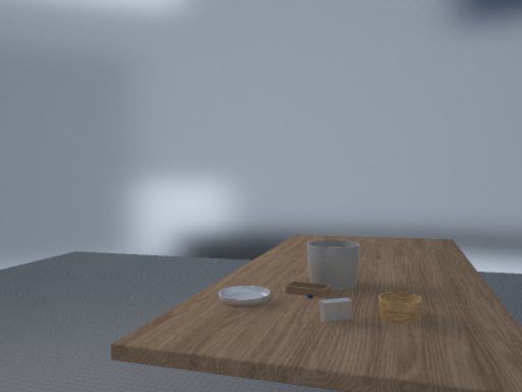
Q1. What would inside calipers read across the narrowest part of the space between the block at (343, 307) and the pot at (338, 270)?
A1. approximately 20.2 cm

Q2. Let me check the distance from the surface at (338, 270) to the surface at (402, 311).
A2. approximately 26.6 cm

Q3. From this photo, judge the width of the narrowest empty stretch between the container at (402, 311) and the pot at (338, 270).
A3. approximately 18.1 cm

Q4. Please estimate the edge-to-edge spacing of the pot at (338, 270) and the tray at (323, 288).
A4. approximately 0.9 cm

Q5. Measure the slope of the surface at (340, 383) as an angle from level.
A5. approximately 90°

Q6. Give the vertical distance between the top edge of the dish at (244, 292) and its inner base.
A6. approximately 1.6 cm

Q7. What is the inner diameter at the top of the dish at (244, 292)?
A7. approximately 11.9 cm

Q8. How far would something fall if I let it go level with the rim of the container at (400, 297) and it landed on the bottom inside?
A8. approximately 4.0 cm

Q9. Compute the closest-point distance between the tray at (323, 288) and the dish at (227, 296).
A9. approximately 6.0 cm

